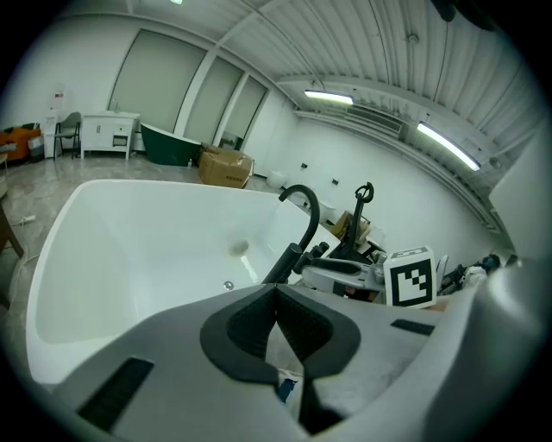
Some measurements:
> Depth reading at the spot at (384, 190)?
The camera is 261 cm from the spot at (384, 190).
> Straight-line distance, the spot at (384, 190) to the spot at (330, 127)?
I get 240 cm.
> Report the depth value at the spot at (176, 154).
It's about 205 cm away.
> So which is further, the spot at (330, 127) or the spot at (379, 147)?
The farther one is the spot at (330, 127).
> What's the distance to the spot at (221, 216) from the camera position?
That's 88 cm.
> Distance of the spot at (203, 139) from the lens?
It's 274 cm away.
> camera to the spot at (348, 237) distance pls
Close to 117 cm.
